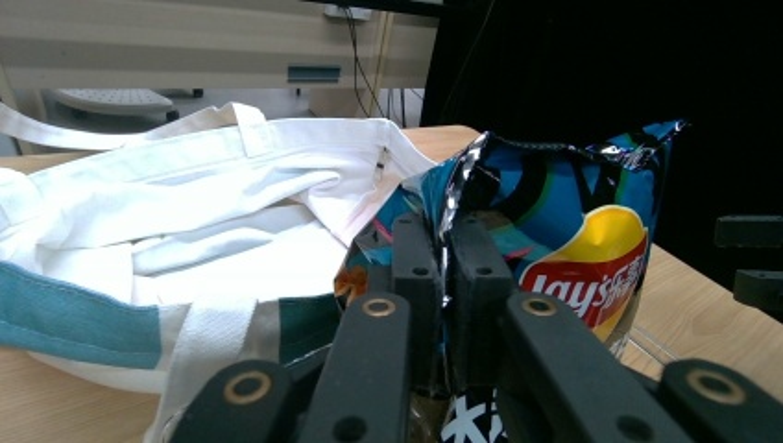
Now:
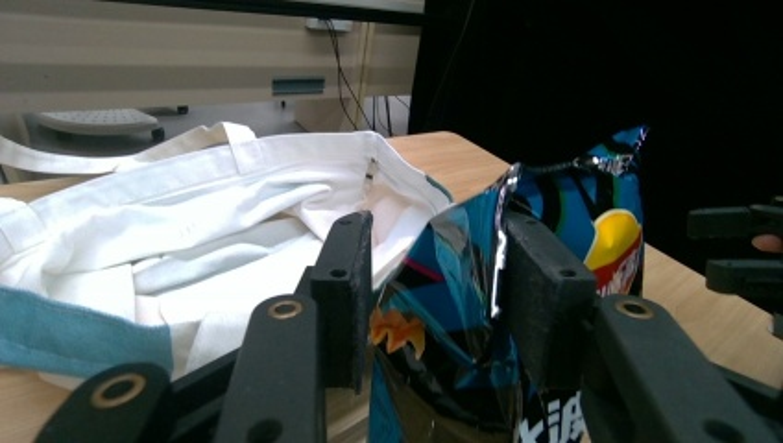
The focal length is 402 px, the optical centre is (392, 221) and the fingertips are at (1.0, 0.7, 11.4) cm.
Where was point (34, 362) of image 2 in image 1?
[16, 339]
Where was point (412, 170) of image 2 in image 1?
[426, 161]
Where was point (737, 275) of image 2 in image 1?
[770, 288]
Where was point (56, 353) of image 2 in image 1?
[38, 330]
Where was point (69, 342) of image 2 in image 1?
[53, 319]
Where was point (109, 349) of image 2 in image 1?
[94, 329]
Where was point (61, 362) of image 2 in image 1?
[43, 340]
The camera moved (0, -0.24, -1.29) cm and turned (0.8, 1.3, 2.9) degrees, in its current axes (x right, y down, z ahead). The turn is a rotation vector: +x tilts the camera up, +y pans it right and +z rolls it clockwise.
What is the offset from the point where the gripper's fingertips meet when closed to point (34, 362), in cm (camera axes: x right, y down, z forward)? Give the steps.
Match in image 1: (16, 339)
Lens distortion: small
Without the rotation = (16, 339) rotated by (-0.8, -1.3, -2.9) degrees = (4, 367)
Parallax in x = 4 - 34 = -30 px
Pixels from centre = 4 - 392 = -388 px
Depth = (focal length × move right - pixels from centre × move ahead) / parallax = (402 × 0 - (-388) × (-1.29)) / (-30) = (0 - 500.52) / (-30) = -500.52 / (-30) = 16.7 cm
Right of the camera = (x - centre x) × depth / focal length = (34 - 392) × 16.7 / 402 = -14.9 cm
Down from the camera = (y - centre y) × depth / focal length = (362 - 221) × 16.7 / 402 = 5.9 cm
From the fingertips = (right, down, depth) - fingertips = (-14.9, 5.9, 16.7) - (1.0, 0.7, 11.4) = (-15.9, 5.2, 5.3) cm
Between the fingers? no
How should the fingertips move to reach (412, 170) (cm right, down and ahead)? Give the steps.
Match in image 1: (426, 161)
Lens distortion: small
Without the rotation = (426, 161) rotated by (-0.8, -1.3, -2.9) degrees = (414, 165)
Parallax in y = 165 - 170 = -5 px, too small to triangulate
Estimated depth ≈ 34.9 cm
Right of the camera = (x - centre x) × depth / focal length = (412 - 392) × 34.9 / 402 = 1.7 cm
Down from the camera = (y - centre y) × depth / focal length = (170 - 221) × 34.9 / 402 = -4.4 cm
From the fingertips = (right, down, depth) - fingertips = (1.7, -4.4, 34.9) - (1.0, 0.7, 11.4) = (0.7, -5.1, 23.5) cm
Between the fingers? no
